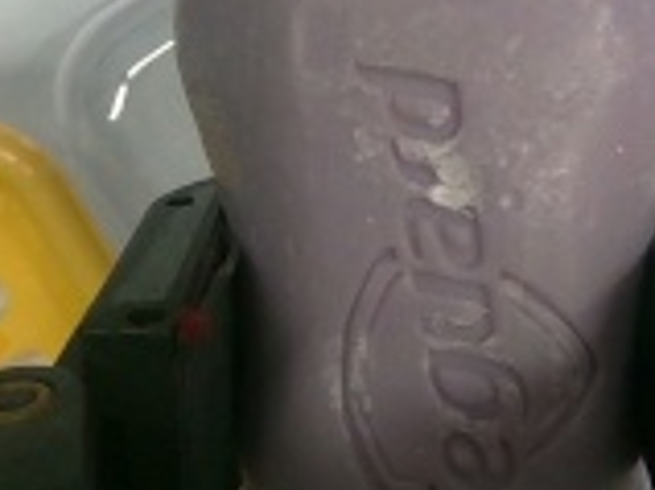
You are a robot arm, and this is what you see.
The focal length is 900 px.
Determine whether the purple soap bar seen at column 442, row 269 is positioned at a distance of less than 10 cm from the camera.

Yes.

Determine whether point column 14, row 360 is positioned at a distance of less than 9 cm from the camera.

No.

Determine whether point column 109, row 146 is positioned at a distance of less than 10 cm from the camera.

No.

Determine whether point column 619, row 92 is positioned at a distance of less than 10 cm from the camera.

Yes.

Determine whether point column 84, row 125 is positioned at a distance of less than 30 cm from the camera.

Yes.

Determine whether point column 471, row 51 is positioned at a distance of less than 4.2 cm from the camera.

No.

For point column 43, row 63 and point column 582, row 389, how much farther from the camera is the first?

12.0 cm.

